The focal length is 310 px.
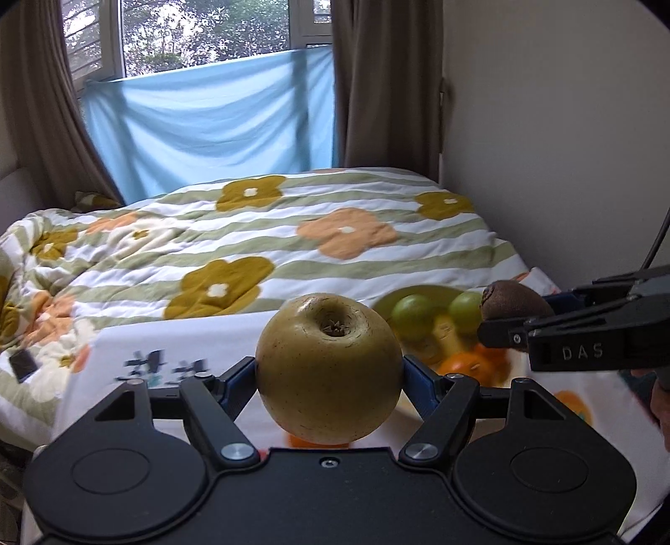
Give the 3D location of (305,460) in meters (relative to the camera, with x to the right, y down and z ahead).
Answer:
(-0.005, 0.037, 0.061)

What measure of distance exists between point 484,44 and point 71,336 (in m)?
1.703

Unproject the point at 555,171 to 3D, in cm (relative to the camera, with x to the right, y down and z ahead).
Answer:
(70.6, -37.4, 73.9)

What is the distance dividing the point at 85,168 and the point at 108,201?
243mm

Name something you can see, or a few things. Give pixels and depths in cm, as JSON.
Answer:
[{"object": "bowl", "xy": [385, 305], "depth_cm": 38.0}, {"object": "kiwi", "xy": [515, 303], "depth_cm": 17.7}, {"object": "yellow-green apple", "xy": [329, 369], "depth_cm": 11.4}, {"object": "flower-pattern quilt", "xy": [292, 234], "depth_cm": 92.0}, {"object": "orange", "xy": [465, 364], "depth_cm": 27.6}, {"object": "blue cloth", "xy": [218, 117], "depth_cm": 130.9}]

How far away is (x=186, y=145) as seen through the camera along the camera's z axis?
1.352 m

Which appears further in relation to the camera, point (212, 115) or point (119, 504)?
point (212, 115)

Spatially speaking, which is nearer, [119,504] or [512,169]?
[119,504]

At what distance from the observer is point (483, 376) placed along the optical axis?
10.46 inches

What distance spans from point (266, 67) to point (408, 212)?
100.7cm

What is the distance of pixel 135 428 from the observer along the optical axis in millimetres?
62

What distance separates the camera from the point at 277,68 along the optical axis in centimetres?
122.1

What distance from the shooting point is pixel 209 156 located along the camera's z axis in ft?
4.647

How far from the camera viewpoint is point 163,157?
1.349 m

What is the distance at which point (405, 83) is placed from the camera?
120.8 cm

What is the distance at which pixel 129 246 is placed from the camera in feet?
2.957

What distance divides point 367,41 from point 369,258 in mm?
1018

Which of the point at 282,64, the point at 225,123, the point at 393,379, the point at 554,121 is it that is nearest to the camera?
the point at 393,379
